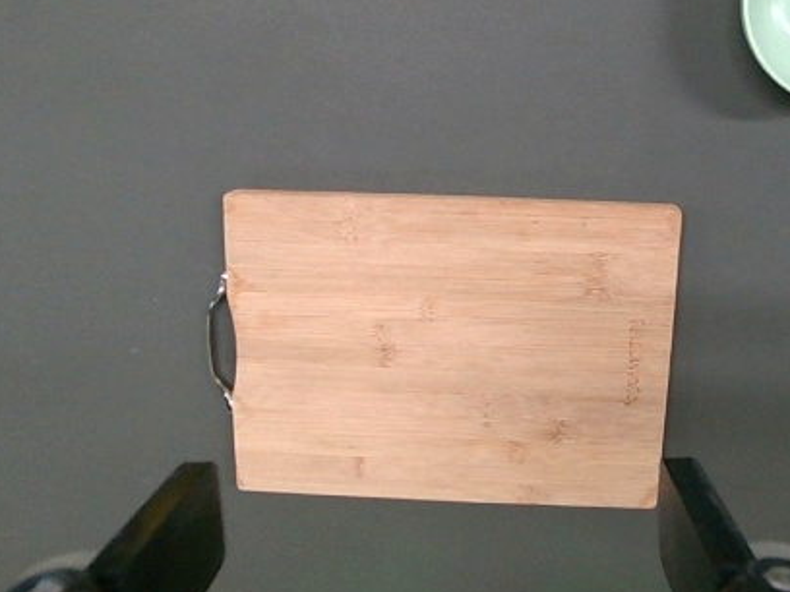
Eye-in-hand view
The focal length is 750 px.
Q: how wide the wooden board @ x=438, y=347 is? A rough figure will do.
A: 33cm
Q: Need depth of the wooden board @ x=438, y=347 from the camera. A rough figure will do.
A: 56cm
